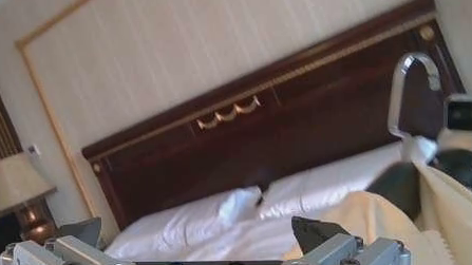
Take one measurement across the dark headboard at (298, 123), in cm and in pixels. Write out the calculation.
Real span ≈ 188.8 cm
Opposite edges: (111, 208), (450, 55)
Span in pixels = √((450 - 111)² + (208 - 55)²) = 372 px
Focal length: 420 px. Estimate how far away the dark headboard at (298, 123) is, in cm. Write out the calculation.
Depth = focal length · real span / span in pixels = 420 · 188.8 / 372 = 213.2 cm
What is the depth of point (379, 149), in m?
1.703
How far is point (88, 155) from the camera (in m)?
2.542
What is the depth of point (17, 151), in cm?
291.3
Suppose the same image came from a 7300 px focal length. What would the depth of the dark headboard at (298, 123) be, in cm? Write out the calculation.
Depth = focal length · real span / span in pixels = 7300 · 188.8 / 372 = 3704.9 cm
